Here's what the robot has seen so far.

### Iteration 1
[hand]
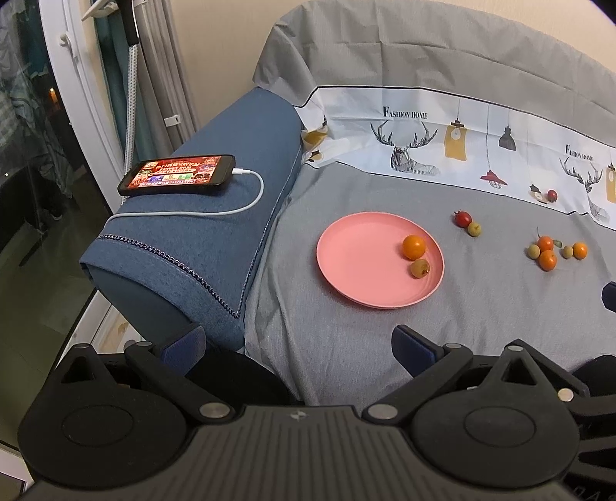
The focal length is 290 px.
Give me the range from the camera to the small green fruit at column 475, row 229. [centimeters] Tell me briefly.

Roughly 46.0 cm from the viewpoint.

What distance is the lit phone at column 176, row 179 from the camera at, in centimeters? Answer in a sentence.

Its depth is about 33.4 cm.

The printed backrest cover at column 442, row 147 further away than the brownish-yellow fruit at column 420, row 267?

yes


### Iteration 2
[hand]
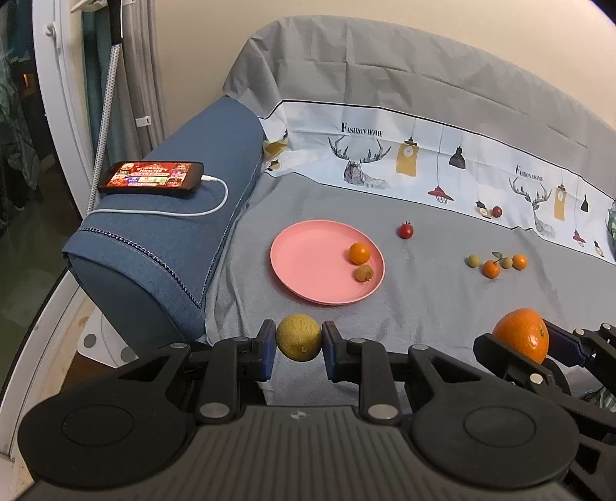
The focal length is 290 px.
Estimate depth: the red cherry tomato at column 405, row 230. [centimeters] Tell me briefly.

About 58.0 cm from the camera.

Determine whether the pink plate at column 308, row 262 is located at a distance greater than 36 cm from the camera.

yes

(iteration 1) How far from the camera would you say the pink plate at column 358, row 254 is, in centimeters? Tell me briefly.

Roughly 44.7 cm.

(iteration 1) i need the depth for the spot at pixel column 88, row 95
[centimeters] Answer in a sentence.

It's roughly 67.6 cm from the lens.

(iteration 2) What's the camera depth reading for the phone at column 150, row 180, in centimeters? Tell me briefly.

Somewhere near 36.1 cm.

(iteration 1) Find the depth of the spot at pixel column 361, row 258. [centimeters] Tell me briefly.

Close to 44.2 cm.

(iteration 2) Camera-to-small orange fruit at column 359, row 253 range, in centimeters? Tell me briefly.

Roughly 49.7 cm.

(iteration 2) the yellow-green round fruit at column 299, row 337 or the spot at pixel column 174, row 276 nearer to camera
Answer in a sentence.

The yellow-green round fruit at column 299, row 337 is closer to the camera.

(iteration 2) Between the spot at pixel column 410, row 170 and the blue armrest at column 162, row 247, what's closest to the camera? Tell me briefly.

the blue armrest at column 162, row 247

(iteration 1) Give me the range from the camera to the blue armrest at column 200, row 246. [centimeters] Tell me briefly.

About 29.9 cm from the camera.

